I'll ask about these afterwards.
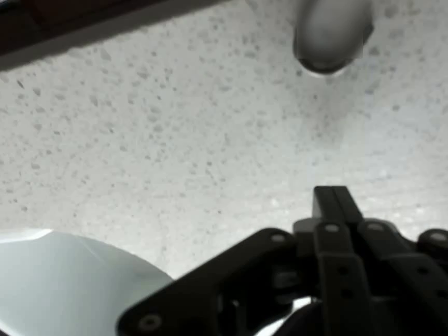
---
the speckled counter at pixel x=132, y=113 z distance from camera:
18.7cm
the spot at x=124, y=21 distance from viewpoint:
16.5cm
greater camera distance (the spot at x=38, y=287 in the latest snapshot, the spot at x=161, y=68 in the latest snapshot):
The spot at x=38, y=287 in the latest snapshot
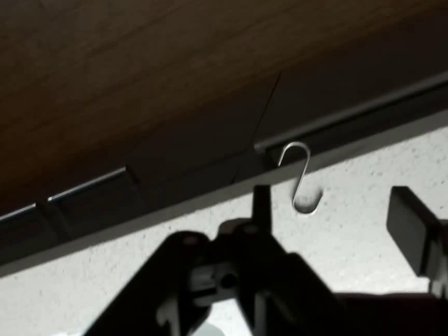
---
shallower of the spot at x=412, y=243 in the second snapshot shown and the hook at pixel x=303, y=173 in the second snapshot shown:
The spot at x=412, y=243 in the second snapshot shown
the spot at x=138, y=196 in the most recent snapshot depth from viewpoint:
60.4cm
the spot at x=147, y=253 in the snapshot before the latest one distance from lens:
26.6cm
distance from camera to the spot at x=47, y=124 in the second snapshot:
140.5cm
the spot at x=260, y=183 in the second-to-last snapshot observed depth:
20.1cm
